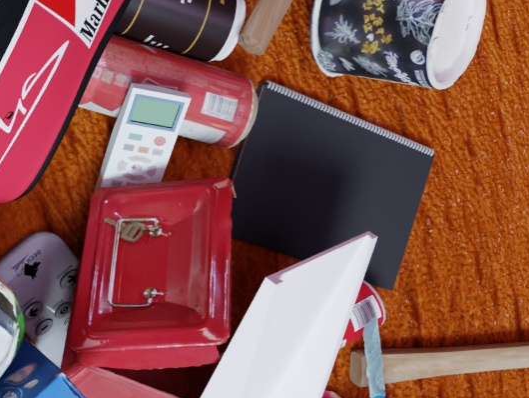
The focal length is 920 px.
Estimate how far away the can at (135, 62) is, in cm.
79.2
